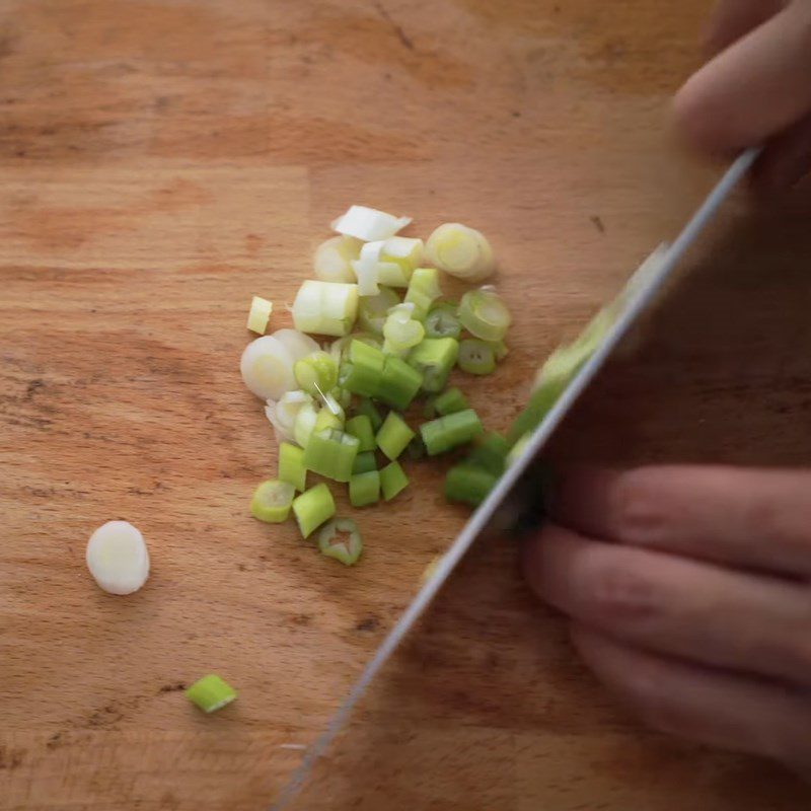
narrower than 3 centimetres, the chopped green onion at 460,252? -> Yes.
